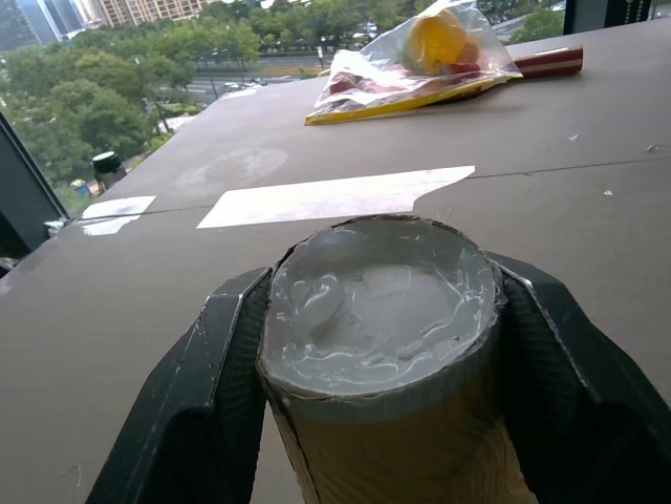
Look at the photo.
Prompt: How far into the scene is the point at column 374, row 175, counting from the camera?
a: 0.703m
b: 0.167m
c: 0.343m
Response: c

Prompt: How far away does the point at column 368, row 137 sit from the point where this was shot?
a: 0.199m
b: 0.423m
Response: b

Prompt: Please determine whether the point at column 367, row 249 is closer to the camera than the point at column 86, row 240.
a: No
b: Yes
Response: b

